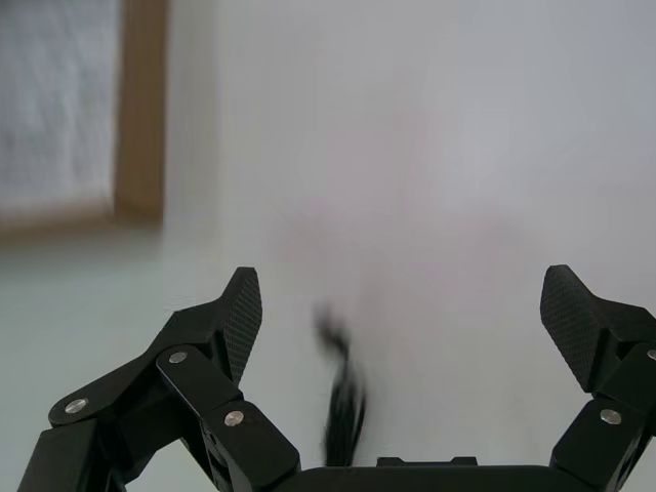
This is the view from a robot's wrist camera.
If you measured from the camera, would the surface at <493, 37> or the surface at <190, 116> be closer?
The surface at <493, 37> is closer to the camera.

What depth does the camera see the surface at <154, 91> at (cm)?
Estimated at 32.3 cm.

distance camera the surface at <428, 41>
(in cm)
Estimated at 28.0 cm.

